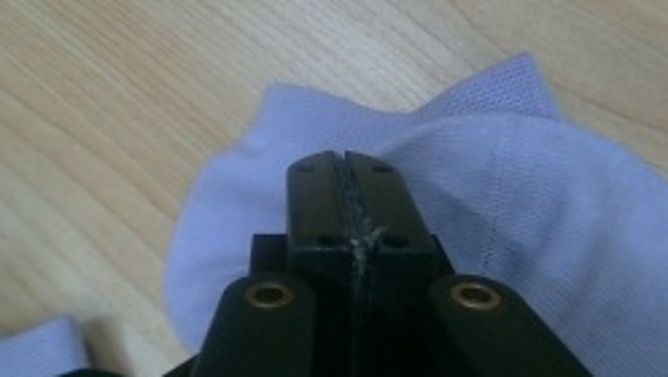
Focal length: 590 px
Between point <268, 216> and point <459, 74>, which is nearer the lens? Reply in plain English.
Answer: Point <268, 216> is in front.
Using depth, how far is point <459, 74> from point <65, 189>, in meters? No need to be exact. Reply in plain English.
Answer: Approximately 0.11 m.
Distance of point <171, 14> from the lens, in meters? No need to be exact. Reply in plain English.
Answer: Around 0.17 m.
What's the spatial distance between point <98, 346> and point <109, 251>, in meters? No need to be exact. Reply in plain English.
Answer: I get 0.02 m.
